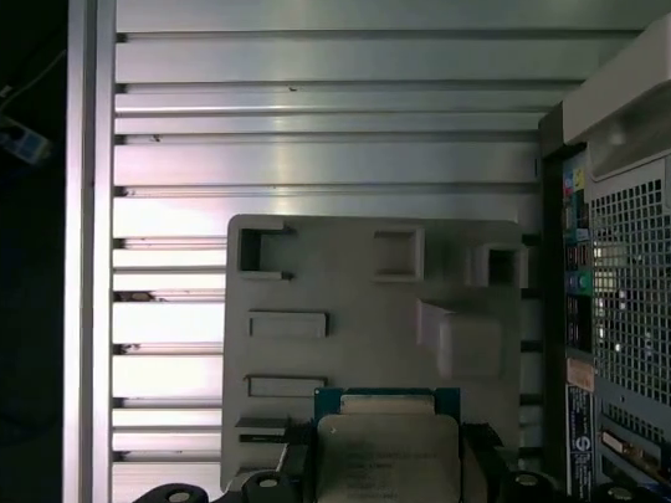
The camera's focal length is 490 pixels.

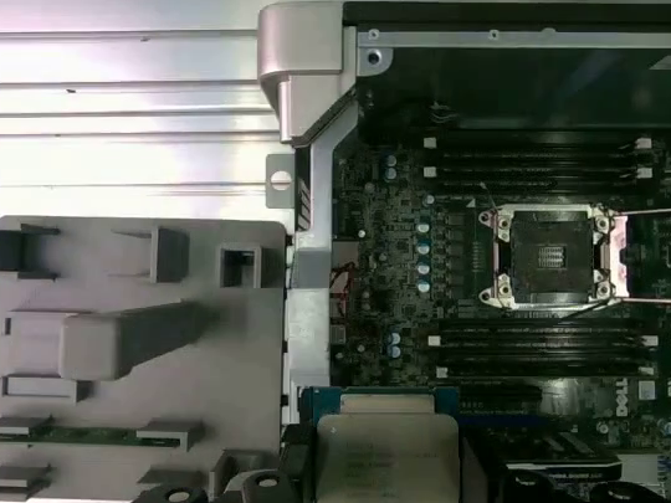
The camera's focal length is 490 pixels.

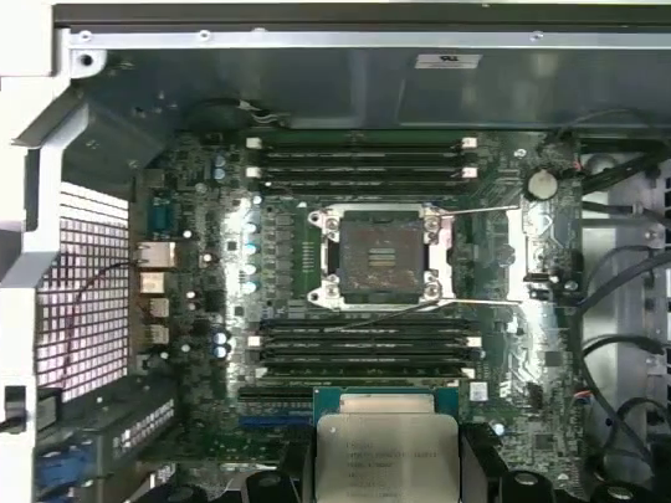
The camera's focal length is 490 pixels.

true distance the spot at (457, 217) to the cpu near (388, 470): 0.236 m.
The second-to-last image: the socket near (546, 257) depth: 0.341 m.
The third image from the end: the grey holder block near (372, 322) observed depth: 0.358 m.
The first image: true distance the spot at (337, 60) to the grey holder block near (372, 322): 0.200 m.
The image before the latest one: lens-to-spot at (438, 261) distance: 0.347 m.
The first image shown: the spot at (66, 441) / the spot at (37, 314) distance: 0.980 m.
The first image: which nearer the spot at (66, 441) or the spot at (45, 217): The spot at (66, 441).
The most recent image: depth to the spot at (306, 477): 0.124 m.
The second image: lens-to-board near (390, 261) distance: 0.350 m.
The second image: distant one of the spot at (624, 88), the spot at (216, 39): The spot at (216, 39).
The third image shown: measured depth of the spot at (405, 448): 0.141 m.
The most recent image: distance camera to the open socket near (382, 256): 0.347 m.
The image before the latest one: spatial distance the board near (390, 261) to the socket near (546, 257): 0.110 m.
